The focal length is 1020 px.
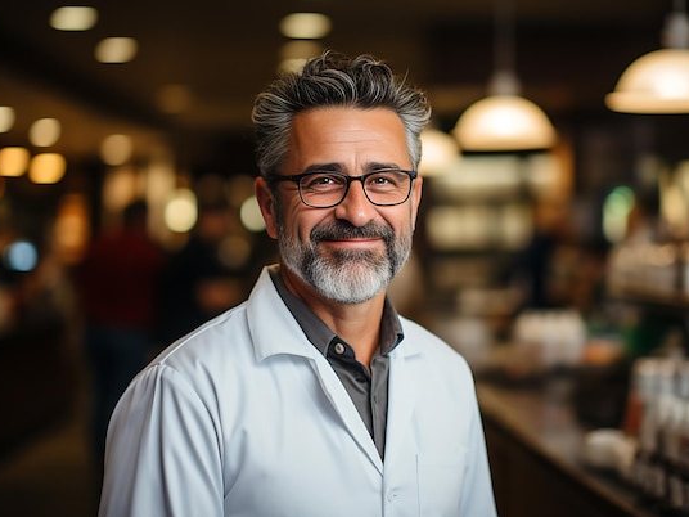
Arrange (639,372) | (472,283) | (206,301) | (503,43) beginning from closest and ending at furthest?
1. (639,372)
2. (206,301)
3. (503,43)
4. (472,283)

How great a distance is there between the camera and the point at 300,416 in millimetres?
1898

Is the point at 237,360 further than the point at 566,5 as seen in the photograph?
No

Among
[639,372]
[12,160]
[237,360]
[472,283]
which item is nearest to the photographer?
[237,360]

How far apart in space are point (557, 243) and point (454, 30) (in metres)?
2.24

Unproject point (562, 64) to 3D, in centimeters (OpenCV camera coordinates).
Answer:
(190, -169, 884)

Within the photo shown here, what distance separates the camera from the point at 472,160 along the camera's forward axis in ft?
43.2

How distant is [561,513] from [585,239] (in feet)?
26.9

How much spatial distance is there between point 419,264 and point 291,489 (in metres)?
8.37

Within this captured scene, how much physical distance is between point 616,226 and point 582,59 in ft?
12.3

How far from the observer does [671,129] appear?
10945mm

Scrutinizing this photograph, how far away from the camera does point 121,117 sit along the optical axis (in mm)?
14040

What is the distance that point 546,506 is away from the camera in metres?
3.80

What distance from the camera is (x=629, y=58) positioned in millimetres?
8709

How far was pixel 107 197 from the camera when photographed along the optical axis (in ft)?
60.7

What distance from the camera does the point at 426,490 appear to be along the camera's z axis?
1.99m

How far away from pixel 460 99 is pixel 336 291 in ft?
29.4

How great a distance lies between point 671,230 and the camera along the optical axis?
5.13 m

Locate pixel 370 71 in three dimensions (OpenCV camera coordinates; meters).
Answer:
(0.05, -0.37, 2.01)

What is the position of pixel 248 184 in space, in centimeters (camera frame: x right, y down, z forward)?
(-221, -171, 2355)

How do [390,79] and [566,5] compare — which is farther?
[566,5]

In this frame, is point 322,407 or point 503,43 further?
point 503,43

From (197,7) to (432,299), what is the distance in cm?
460
